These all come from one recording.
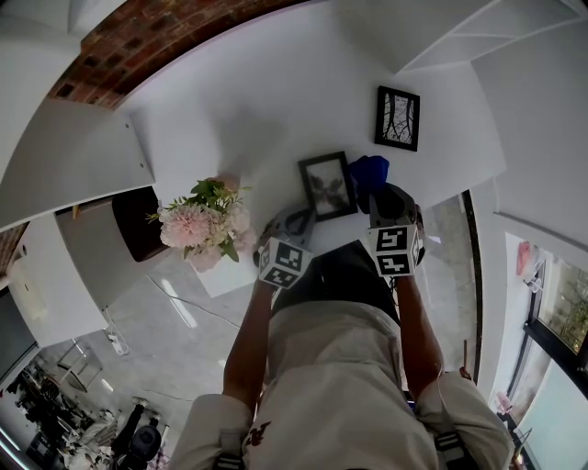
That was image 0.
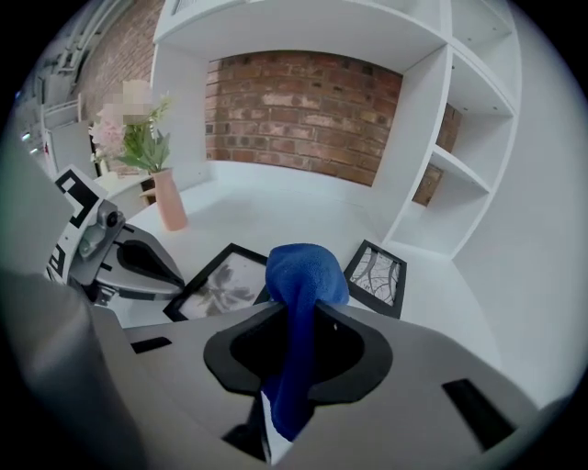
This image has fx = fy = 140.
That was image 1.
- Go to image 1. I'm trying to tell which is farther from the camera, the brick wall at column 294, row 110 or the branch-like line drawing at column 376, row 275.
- It's the brick wall.
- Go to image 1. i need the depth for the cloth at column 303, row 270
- That's 10.8 cm.
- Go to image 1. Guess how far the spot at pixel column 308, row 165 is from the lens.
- It's roughly 53.6 cm from the lens.
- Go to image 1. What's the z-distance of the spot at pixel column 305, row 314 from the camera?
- The spot at pixel column 305, row 314 sits about 9.3 cm away.
